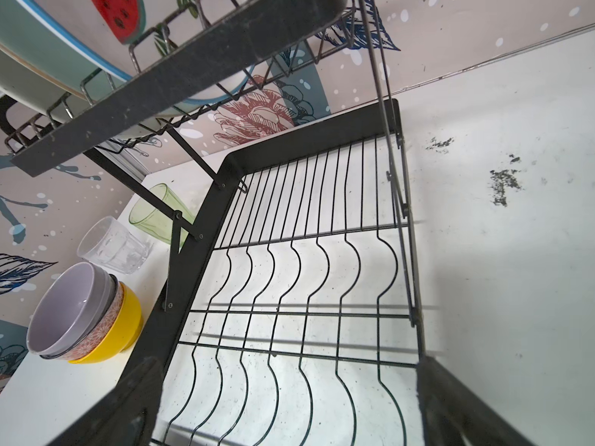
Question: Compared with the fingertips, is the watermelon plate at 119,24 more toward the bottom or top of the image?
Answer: The watermelon plate at 119,24 is nearer the top of the image than the fingertips.

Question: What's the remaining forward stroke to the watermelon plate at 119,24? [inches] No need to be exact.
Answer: Around 4 in to go.

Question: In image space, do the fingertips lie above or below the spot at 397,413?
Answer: In the image, the fingertips are above the spot at 397,413.

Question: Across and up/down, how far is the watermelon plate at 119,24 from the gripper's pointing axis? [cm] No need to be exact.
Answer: Move 9 cm to the left and 12 cm up.

